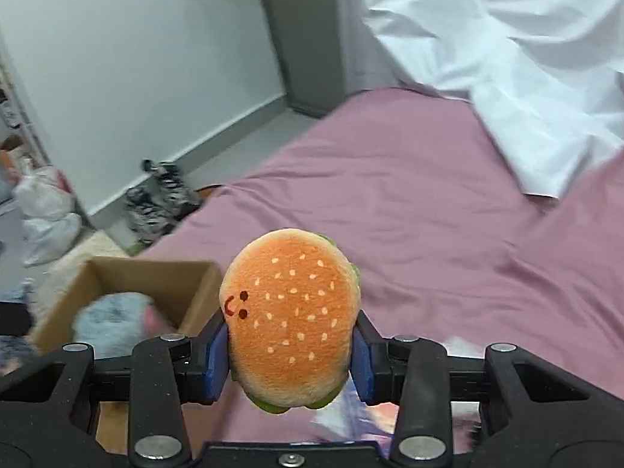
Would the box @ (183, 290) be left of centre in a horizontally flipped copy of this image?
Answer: no
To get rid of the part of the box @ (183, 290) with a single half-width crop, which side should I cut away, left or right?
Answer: left
